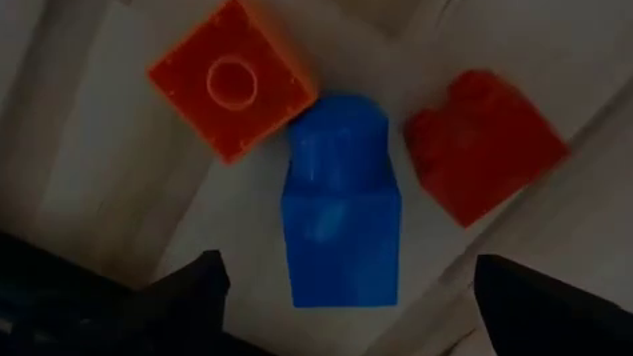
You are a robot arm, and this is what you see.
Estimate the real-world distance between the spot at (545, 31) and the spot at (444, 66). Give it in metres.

0.029

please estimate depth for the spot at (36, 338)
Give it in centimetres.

14.7

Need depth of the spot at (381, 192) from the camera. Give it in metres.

0.108

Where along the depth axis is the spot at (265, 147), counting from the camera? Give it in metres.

0.140

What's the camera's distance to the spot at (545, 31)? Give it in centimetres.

12.1

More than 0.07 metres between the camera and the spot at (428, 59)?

yes

